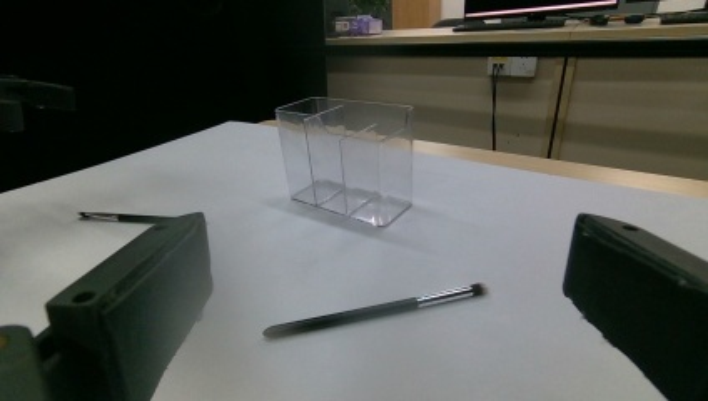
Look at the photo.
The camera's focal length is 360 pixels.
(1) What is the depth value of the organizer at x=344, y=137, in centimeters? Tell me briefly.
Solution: In this image, the depth of the organizer at x=344, y=137 is roughly 31.7 centimetres.
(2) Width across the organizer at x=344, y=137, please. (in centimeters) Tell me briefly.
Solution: Width-wise, the organizer at x=344, y=137 comes in at 13.3 centimetres.
